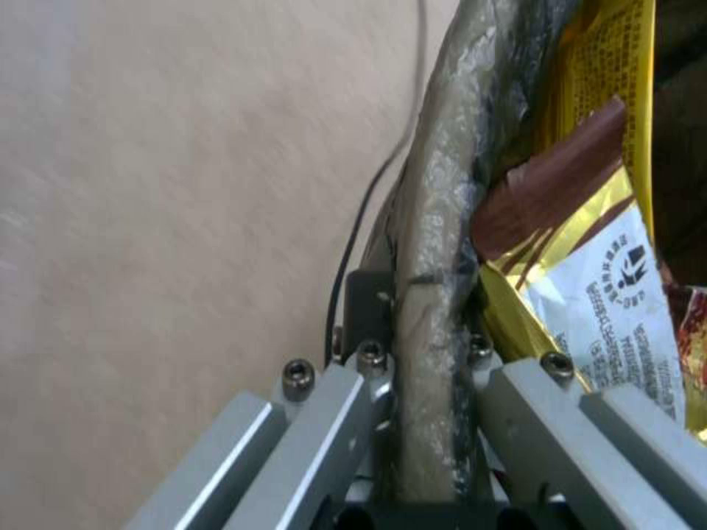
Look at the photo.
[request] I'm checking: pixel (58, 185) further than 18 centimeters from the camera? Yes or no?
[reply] yes
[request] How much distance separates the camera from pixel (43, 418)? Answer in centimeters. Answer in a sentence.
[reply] The camera sees pixel (43, 418) at a depth of 36.1 centimeters.
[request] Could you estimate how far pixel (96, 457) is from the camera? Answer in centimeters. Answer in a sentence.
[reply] Seen from the camera, pixel (96, 457) lies at a depth of 35.7 centimeters.
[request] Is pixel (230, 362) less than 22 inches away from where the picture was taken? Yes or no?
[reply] yes
